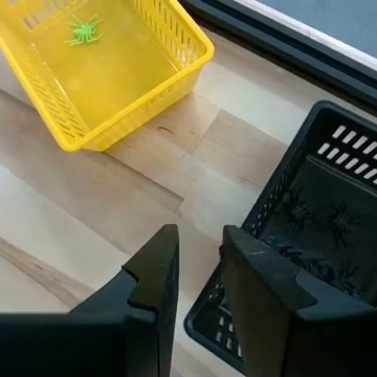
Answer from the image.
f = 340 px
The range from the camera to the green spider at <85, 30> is 0.28 m.
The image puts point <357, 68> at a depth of 0.24 m.
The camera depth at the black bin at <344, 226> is 0.24 m.
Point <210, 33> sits 0.27 m from the camera.
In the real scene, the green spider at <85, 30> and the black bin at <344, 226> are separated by 0.25 m, point to point.
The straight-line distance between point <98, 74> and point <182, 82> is 0.09 m.
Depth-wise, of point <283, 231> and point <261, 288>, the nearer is point <261, 288>.
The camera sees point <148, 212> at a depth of 0.25 m.
